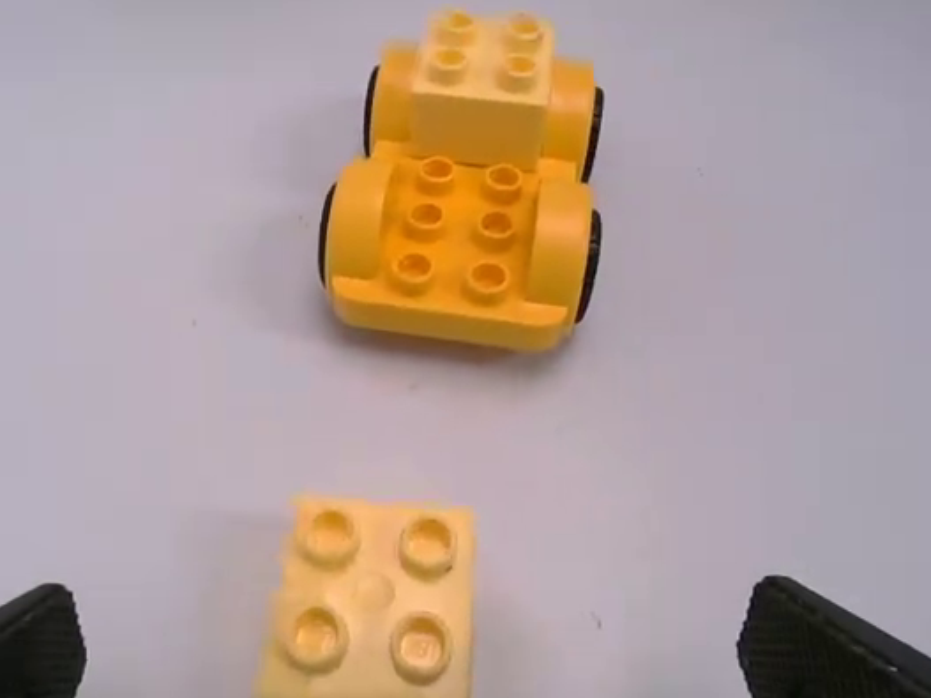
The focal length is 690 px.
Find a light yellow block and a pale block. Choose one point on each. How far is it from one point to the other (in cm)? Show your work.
Light yellow block: pixel (484, 91), depth: about 15.7 cm
Pale block: pixel (371, 647), depth: about 10.1 cm
Gap in the image plane: about 10.7 cm
Depth gap = 15.7 - 10.1 = 5.6 cm
Distance = sqrt(gap in the image plane^2 + depth gap^2) = sqrt(10.7^2 + 5.6^2) = 12.1 cm
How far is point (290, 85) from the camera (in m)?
0.222
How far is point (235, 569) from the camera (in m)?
0.133
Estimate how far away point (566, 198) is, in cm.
14.7
